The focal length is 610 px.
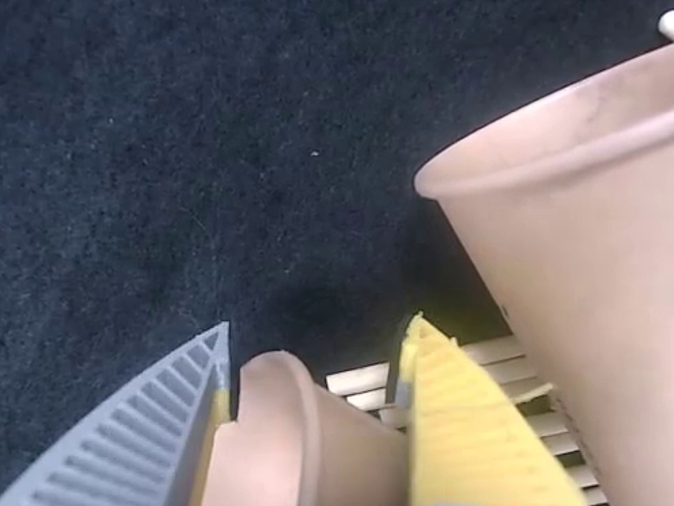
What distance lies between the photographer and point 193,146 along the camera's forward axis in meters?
0.137

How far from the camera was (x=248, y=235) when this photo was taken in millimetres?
142

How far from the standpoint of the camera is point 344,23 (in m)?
0.139

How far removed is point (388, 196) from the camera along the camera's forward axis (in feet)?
0.481

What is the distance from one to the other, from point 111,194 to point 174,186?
0.047 feet

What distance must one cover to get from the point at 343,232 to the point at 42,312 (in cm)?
7.2

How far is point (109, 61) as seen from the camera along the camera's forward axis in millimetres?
132

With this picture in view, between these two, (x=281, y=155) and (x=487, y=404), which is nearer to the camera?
(x=487, y=404)

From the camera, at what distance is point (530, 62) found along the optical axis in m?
0.148

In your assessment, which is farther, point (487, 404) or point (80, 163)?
point (80, 163)

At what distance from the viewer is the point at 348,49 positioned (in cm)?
14.0

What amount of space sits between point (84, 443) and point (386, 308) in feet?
0.259

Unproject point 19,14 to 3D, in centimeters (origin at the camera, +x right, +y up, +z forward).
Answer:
(-6.7, 5.1, 12.7)

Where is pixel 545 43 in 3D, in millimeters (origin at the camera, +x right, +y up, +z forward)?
(49, 49, 148)

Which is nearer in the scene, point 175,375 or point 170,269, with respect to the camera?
point 175,375

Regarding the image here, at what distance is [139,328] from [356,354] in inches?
2.06

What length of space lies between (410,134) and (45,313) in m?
0.094

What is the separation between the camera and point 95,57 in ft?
0.430

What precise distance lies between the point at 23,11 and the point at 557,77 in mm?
121

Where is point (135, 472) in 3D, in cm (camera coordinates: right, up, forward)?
(-2.9, -3.2, 8.7)

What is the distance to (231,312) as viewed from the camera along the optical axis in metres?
0.144
